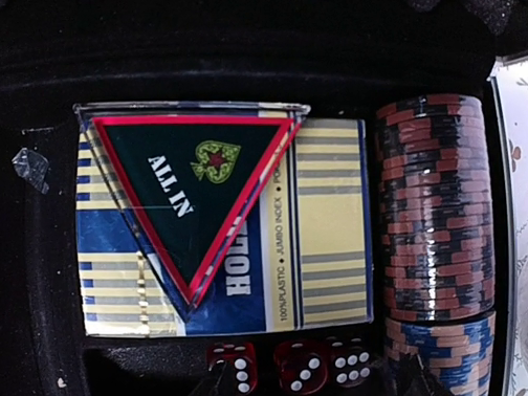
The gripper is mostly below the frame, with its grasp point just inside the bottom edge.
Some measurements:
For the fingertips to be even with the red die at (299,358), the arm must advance 1.2 centimetres.
